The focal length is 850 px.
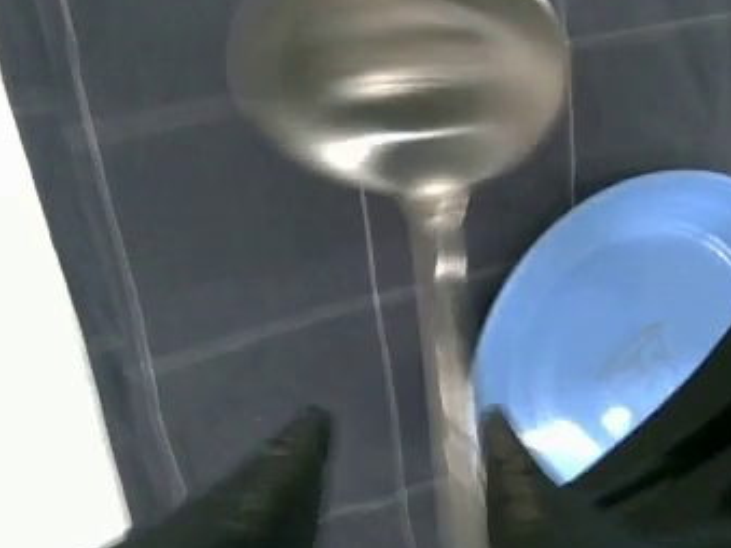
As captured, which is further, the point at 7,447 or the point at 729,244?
the point at 729,244

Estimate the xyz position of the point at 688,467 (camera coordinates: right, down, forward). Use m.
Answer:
(0.076, 0.045, 0.190)

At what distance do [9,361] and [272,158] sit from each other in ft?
0.412

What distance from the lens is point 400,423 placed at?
0.369m

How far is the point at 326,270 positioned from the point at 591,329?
0.423 feet

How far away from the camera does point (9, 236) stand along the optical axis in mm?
322

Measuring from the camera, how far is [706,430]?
189 millimetres

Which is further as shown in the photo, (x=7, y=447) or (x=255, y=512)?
(x=7, y=447)

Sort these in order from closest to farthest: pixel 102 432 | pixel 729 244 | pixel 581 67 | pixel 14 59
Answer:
pixel 14 59 → pixel 102 432 → pixel 581 67 → pixel 729 244

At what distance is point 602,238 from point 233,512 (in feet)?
1.016

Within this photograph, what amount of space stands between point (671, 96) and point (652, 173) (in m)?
0.045

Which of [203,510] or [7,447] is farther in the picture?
[7,447]

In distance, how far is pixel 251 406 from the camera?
0.349 meters

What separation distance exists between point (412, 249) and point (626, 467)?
16.9 centimetres

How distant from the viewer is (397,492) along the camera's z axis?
1.227 feet

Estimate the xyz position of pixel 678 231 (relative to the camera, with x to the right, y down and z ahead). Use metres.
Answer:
(0.147, -0.020, 0.390)

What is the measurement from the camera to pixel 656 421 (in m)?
0.202

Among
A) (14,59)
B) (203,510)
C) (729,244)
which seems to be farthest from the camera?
(729,244)

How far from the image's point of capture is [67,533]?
342 millimetres

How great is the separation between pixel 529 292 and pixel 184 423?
6.05 inches

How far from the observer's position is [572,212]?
0.353m

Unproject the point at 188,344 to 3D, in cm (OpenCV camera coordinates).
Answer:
(-6.9, 2.8, 33.7)

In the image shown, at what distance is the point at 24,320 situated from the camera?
327 millimetres
